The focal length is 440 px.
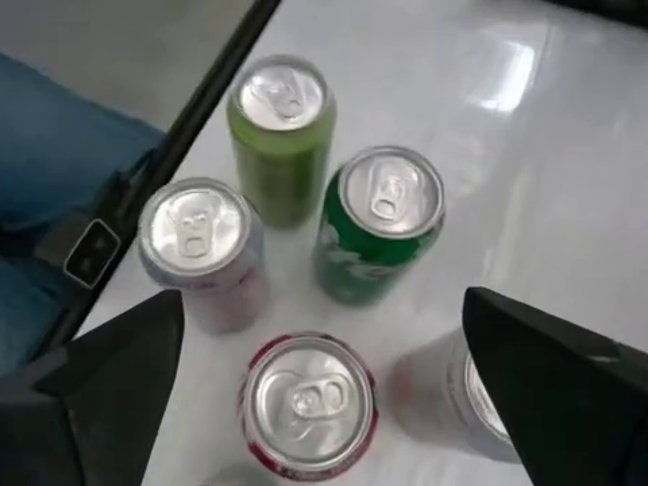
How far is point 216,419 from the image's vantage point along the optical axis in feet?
0.97

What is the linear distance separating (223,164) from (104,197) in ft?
0.34

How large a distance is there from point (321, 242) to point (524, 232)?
191 mm

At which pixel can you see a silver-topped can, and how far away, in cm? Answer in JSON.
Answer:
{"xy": [201, 255], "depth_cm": 20.8}

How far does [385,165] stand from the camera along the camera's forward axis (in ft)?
0.76

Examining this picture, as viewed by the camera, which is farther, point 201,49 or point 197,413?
point 201,49

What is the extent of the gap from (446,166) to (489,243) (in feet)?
0.25

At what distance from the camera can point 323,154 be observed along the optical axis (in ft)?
0.89

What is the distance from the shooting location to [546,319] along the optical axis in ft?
0.29

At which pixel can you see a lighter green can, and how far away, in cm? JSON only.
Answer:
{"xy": [284, 137], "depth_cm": 24.5}

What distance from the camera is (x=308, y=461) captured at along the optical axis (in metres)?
0.18

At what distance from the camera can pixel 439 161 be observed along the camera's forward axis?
1.278ft

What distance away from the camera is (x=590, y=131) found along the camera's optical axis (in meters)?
0.42

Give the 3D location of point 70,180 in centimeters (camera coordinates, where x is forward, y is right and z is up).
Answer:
(42.5, -26.0, 6.5)

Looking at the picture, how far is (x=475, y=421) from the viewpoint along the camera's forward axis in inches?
7.66

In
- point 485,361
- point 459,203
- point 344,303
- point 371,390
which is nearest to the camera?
point 485,361

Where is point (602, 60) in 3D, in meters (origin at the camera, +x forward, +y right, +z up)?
(0.453, 0.272, 0.180)

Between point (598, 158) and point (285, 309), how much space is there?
30.6 centimetres

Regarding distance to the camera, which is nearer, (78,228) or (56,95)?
(78,228)

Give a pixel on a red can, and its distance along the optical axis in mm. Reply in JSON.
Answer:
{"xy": [308, 405], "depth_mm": 188}
